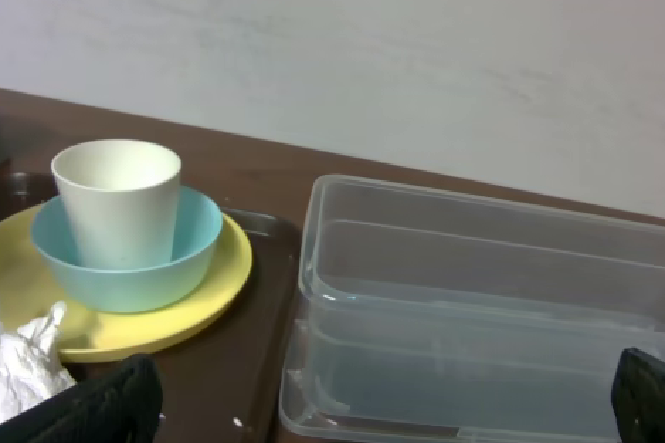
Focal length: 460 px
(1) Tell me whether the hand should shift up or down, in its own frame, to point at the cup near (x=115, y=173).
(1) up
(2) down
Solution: 2
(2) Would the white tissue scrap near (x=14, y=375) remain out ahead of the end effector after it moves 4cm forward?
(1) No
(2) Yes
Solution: 2
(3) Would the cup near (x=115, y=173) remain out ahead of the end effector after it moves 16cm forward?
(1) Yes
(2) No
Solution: 1
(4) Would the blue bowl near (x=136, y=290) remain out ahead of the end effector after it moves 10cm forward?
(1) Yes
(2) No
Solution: 1
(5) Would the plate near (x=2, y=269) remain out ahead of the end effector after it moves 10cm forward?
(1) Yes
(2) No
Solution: 1
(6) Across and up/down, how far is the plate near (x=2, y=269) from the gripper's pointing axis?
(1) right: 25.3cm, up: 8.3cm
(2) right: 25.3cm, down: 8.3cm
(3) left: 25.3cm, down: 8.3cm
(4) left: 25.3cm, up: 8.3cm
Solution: 3
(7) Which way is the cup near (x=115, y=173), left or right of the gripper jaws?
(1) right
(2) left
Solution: 2
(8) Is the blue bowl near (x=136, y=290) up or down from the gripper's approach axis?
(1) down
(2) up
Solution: 1
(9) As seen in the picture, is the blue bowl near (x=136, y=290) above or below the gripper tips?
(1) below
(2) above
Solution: 2
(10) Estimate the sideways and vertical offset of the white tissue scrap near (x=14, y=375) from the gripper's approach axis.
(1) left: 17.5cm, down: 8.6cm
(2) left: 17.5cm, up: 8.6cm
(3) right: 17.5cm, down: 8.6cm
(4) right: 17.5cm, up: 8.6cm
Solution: 1
